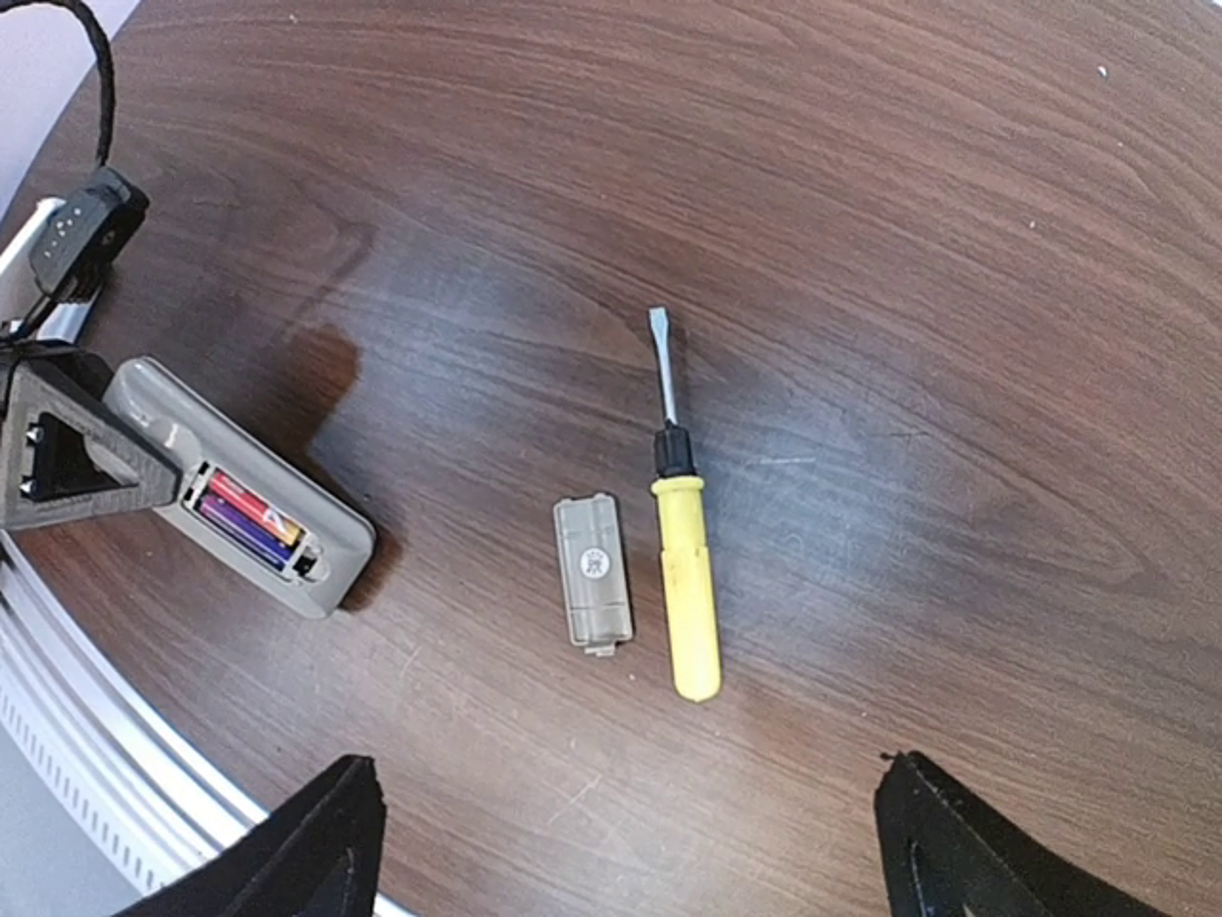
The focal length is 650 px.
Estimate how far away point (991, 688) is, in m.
0.216
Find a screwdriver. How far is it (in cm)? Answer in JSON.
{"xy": [676, 488], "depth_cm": 23.1}
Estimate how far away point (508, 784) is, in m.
0.238
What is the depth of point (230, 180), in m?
0.316
